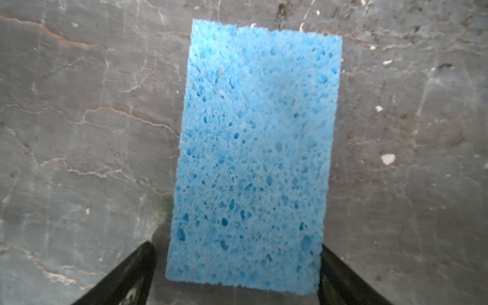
### How much more forward travel do the fingers need to be level with the blue sponge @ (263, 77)?
Approx. 24 mm.

### To get the tool pointing straight at the blue sponge, which way do I go and by how much?
12 mm to the right, 81 mm up.

